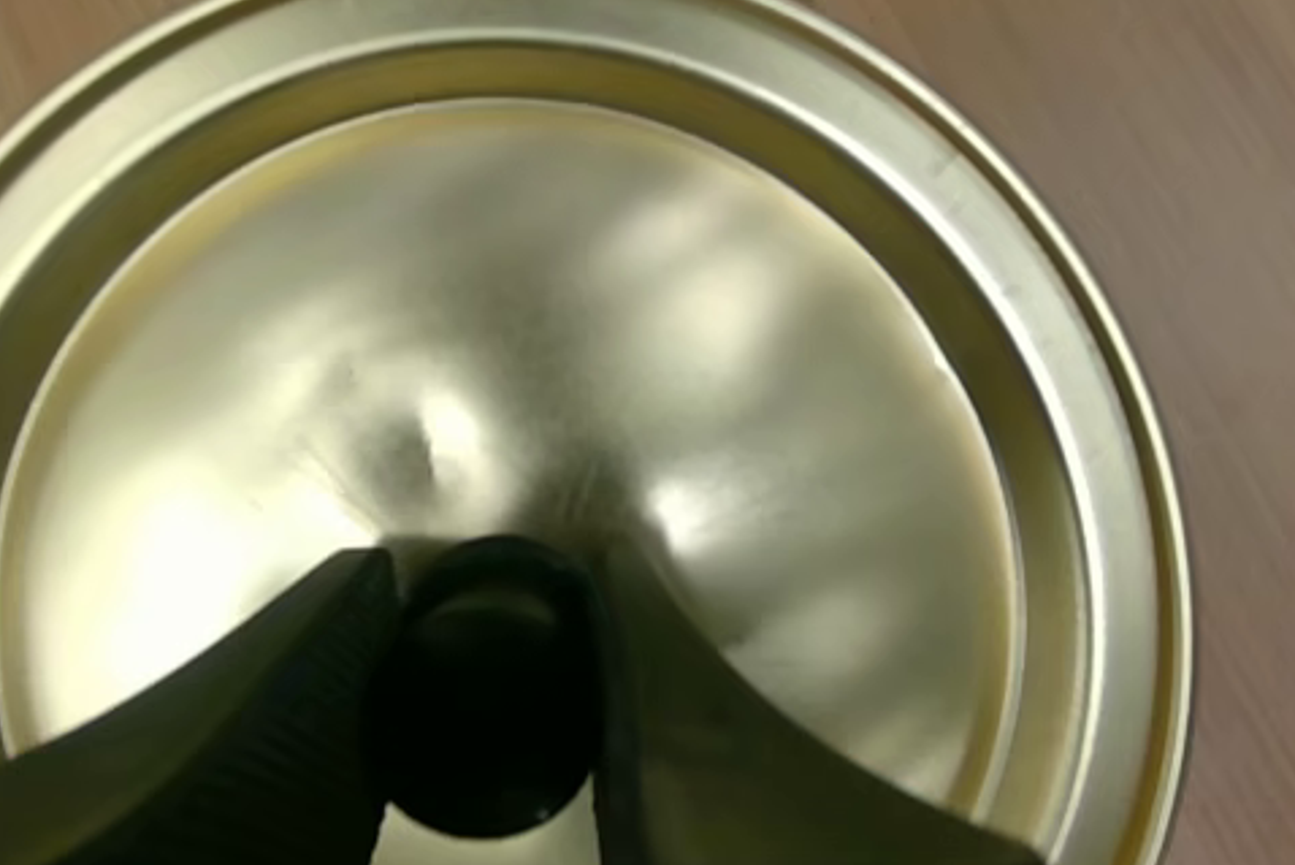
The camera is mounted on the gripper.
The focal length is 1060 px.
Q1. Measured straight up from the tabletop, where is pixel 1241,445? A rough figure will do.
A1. 0 cm

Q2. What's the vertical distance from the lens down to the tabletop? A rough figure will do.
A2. 25 cm

